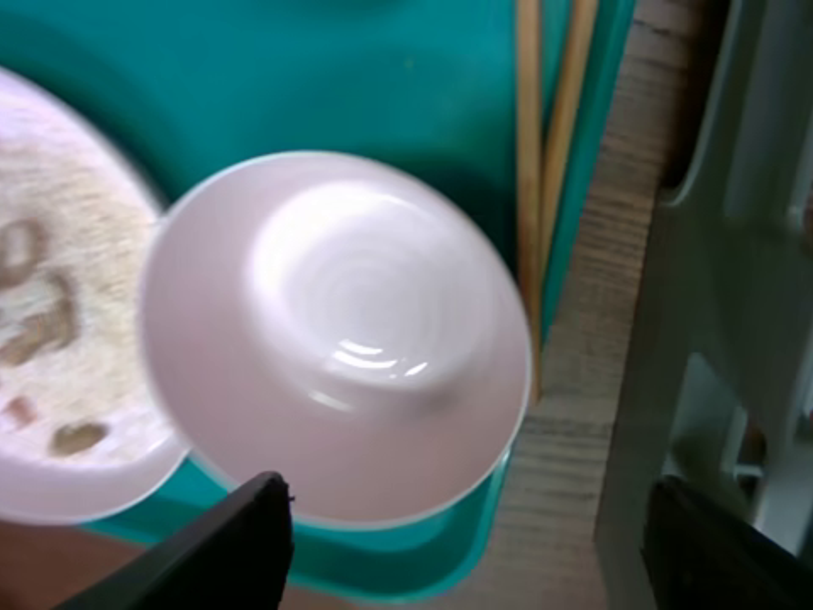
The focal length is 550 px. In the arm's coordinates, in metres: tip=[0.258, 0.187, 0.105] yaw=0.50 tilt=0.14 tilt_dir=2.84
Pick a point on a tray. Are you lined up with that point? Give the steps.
Tray: at (217, 82)
Spot straight below the gripper: (492, 335)
Gap right in the picture ≈ -0.097 m
Gap up in the picture ≈ 0.075 m
Picture right, in the arm's axes = (cos(yaw), sin(yaw)) = (cos(0.50), sin(0.50)) = (0.878, 0.479)
Picture up, in the arm's axes = (-sin(yaw), cos(yaw)) = (-0.479, 0.878)
Move = gap right * picture right + gap up * picture up = -0.097 * (0.878, 0.479) + 0.075 * (-0.479, 0.878) = (-0.121, 0.019) m
New position = tip + move = (0.258, 0.187) + (-0.121, 0.019) = (0.137, 0.206) m
Distance to move = sqrt((-0.121)^2 + 0.019^2) = 0.122 m
Lined up (within 0.02 m)? 0.122 >= 0.02, so no
